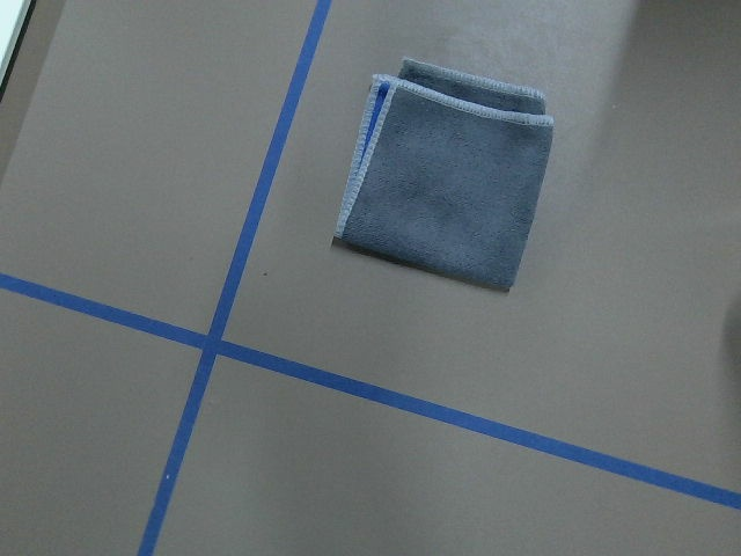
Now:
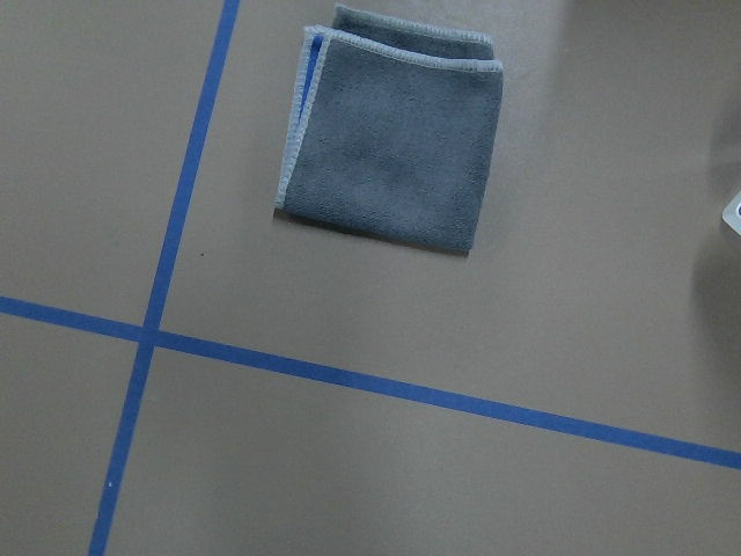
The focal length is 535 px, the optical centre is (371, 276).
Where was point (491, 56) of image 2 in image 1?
[543, 110]
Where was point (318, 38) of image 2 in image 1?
[385, 86]
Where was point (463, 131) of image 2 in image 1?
[512, 178]
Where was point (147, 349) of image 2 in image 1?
[210, 356]
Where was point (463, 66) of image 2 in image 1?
[516, 119]
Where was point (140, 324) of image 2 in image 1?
[206, 333]
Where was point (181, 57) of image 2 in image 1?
[259, 94]
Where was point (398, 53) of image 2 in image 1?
[457, 103]
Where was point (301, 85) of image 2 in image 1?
[366, 126]
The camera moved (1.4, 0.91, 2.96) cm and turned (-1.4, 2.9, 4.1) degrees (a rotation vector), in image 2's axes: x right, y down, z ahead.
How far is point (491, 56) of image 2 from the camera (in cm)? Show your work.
Same point in image 1: (543, 110)
Lens distortion: small
Without the rotation = (543, 110) rotated by (1.4, -2.9, -4.1) degrees = (502, 87)
Parallax in y = 87 − 56 = 31 px
Pixels from centre = 87 − 276 = -189 px
Depth = (focal length × move down − pixels from centre × move ahead) ÷ parallax = (535 × 0.91 − (-189) × 2.96) ÷ 31 = (486.85 − (-559.44)) ÷ 31 = 1046.29 ÷ 31 = 33.8 cm
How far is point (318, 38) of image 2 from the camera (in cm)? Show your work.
Same point in image 1: (385, 86)
Lens distortion: small
Without the rotation = (385, 86) rotated by (1.4, -2.9, -4.1) degrees = (344, 71)
Parallax in y = 71 − 38 = 33 px
Pixels from centre = 71 − 276 = -205 px
Depth = (focal length × move down − pixels from centre × move ahead) ÷ parallax = (535 × 0.91 − (-205) × 2.96) ÷ 33 = (486.85 − (-606.8)) ÷ 33 = 1093.65 ÷ 33 = 33.1 cm
